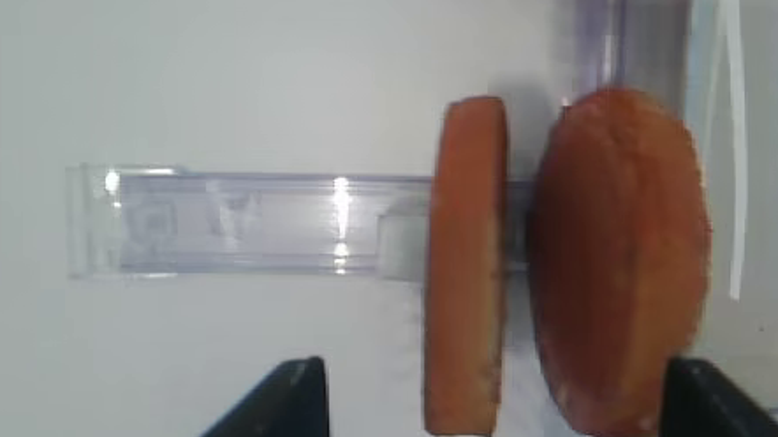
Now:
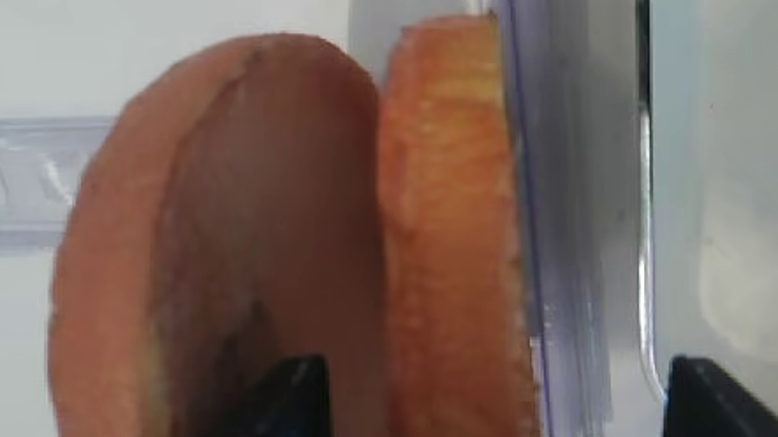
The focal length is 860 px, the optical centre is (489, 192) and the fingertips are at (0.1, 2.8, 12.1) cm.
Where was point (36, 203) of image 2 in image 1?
[198, 237]
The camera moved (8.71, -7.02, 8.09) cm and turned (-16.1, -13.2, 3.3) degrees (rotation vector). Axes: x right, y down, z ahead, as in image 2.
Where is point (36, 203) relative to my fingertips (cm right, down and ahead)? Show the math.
Match in image 1: (198, 237)
Lens distortion: small
With the camera's turn undone = (198, 237) rotated by (16.1, 13.2, -3.3) degrees = (399, 6)
Disparity in x = 399 − 36 = 363 px
Pixels from centre = 399 − 489 = -90 px
Depth = (focal length × move right − pixels from centre × move ahead) / disparity = (860 × 8.71 − (-90) × 8.09) / 363 = (7490.6 − (-728.1)) / 363 = 8218.7 / 363 = 22.6 cm
Right of the camera = (x − centre x) × depth / focal length = (36 − 489) × 22.6 / 860 = -11.9 cm
Down from the camera = (y − centre y) × depth / focal length = (203 − 192) × 22.6 / 860 = 0.3 cm
Offset = (right, down, depth) − fingertips = (-11.9, 0.3, 22.6) − (0.1, 2.8, 12.1) = (-12.0, -2.5, 10.5) cm
Is that point where the fingertips would close? no
